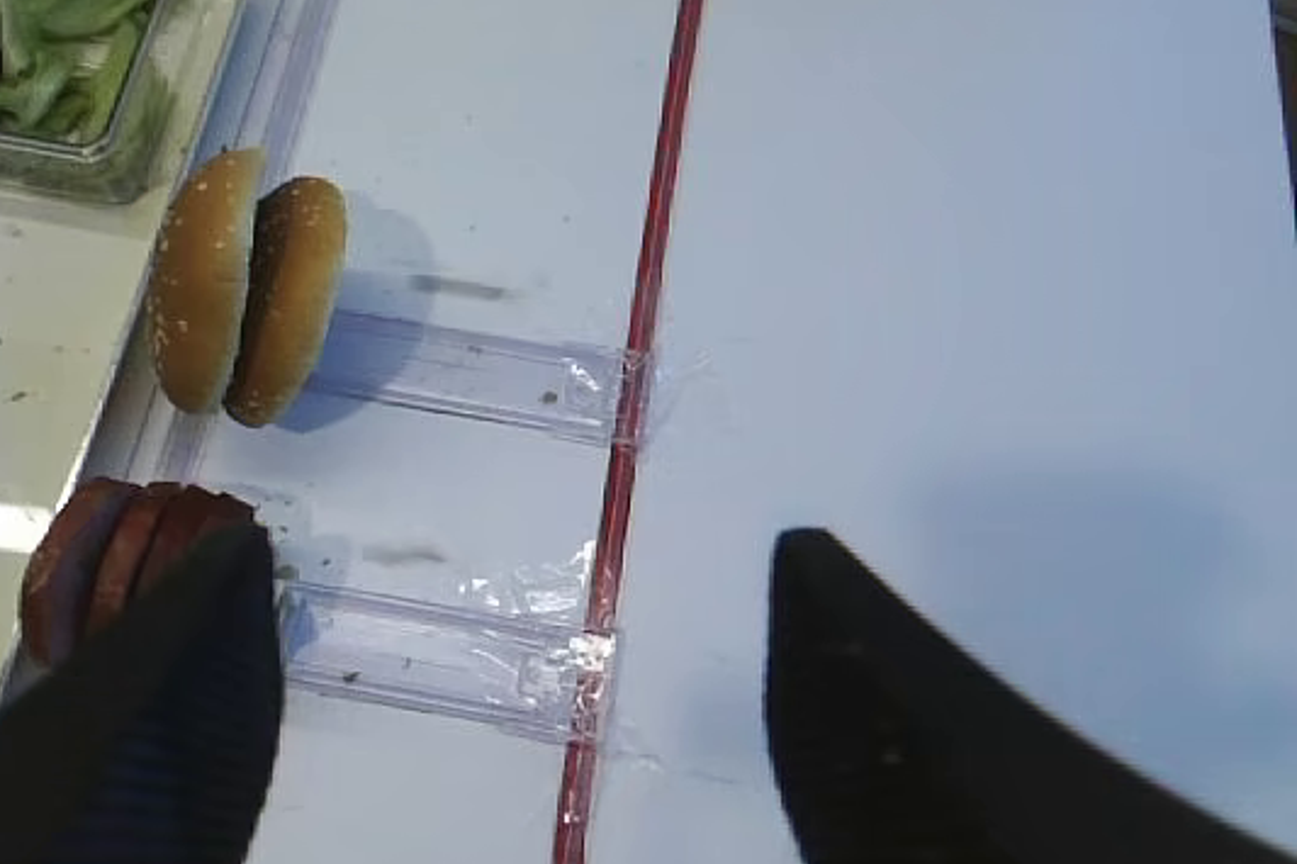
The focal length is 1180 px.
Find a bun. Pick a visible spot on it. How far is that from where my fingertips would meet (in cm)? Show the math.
Where the fingertips would meet: pixel (523, 618), depth ≈ 11.9 cm
Bun: pixel (300, 222), depth ≈ 40.6 cm
Ahead = object depth - fingertip depth = 40.6 - 11.9 = 28.7 cm
Right of the fingertips ≈ -7.7 cm
Down from the fingertips ≈ -5.6 cm
Straight-line distance = √(ahead² + right² + down²) = √(28.7² + (-7.7)² + (-5.6)²) = 30.2 cm
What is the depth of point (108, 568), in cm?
37.1
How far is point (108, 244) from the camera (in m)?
0.490
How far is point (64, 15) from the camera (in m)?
0.516
